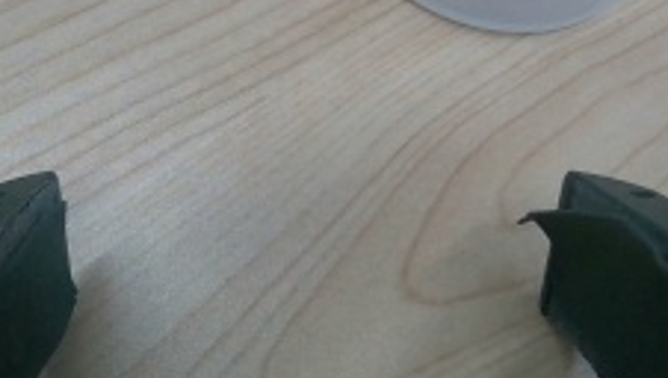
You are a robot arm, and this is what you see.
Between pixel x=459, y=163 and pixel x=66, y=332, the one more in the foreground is pixel x=66, y=332.
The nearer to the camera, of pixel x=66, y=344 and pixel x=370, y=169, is pixel x=66, y=344.
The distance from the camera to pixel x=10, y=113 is 4.5 inches.
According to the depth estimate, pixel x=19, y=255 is 2.9 inches from the camera.
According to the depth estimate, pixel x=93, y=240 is 4.1 inches from the camera.
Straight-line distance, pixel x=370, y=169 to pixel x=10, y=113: 2.7 inches.
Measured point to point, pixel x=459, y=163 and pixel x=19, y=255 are 3.0 inches apart.
